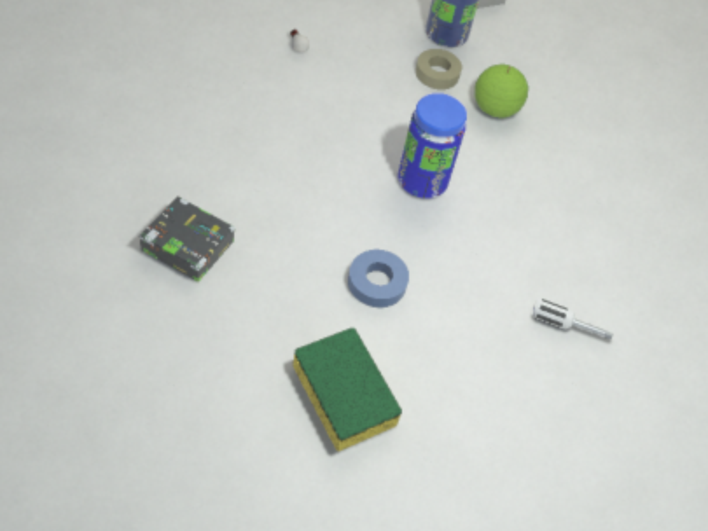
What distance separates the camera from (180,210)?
1.060m

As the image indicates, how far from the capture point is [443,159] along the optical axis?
1.088 metres

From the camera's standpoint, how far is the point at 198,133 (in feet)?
3.838

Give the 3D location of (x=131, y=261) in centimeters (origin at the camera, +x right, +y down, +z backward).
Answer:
(-25.2, -0.5, -104.7)

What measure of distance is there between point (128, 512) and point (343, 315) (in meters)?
0.310

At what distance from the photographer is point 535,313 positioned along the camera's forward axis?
105.1 cm

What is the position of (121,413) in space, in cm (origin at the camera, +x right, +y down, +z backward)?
(-23.5, 14.9, -94.1)

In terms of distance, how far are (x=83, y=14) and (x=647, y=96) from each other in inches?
32.04

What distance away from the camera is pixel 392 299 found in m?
1.041

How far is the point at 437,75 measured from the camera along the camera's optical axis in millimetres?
1259

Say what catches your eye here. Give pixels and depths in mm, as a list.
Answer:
- can (455,0): 1251 mm
- sponge (347,388): 948 mm
- screwdriver (563,318): 1046 mm

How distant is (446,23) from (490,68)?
0.384ft

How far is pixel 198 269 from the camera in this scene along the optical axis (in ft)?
3.346

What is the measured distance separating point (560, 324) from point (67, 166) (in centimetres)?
61.6

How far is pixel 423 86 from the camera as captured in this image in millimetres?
1271
